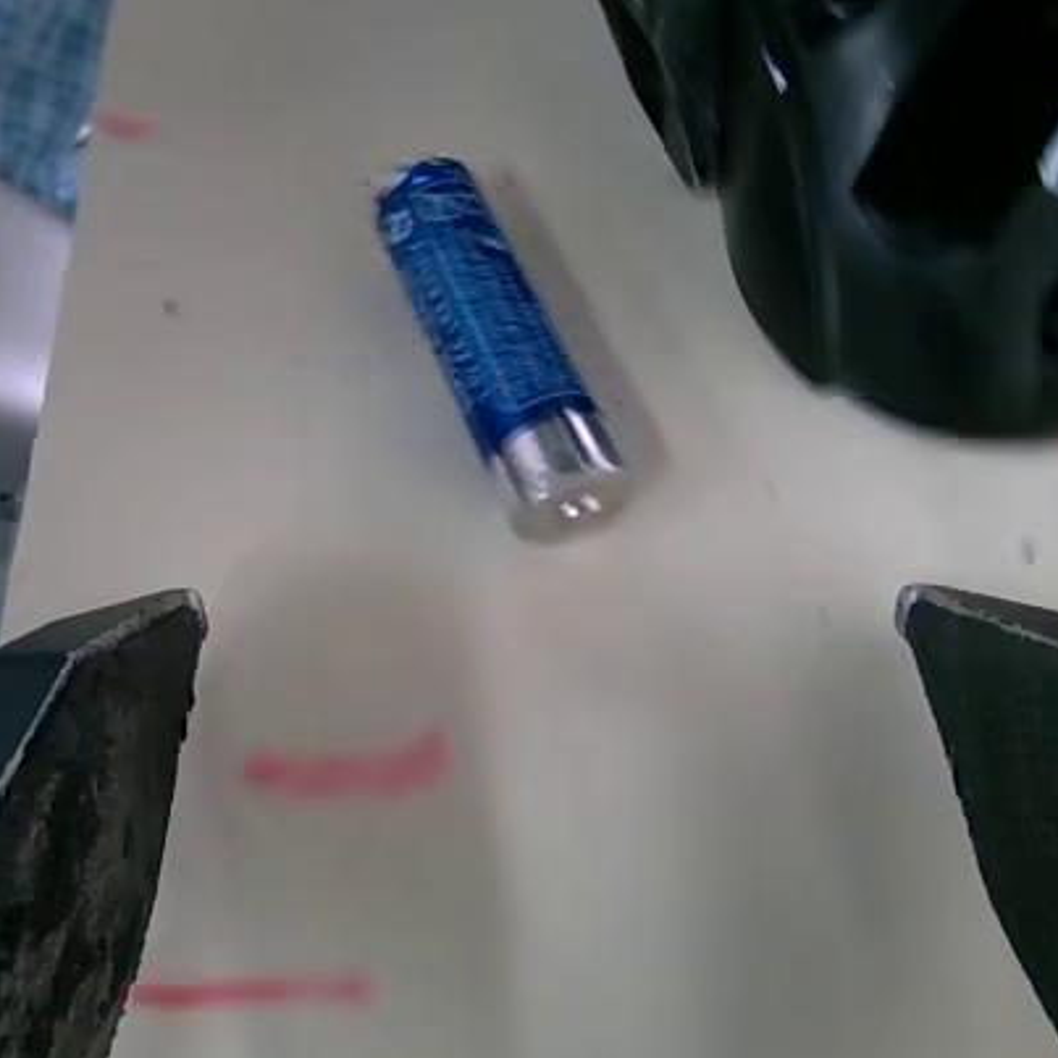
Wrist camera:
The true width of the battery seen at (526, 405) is 0.013 m.
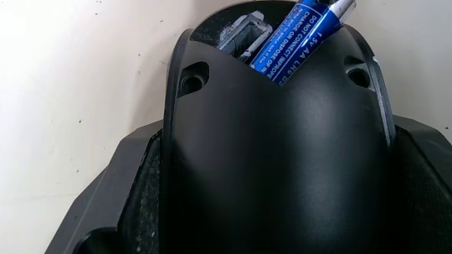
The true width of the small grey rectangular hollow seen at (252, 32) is 0.012 m.
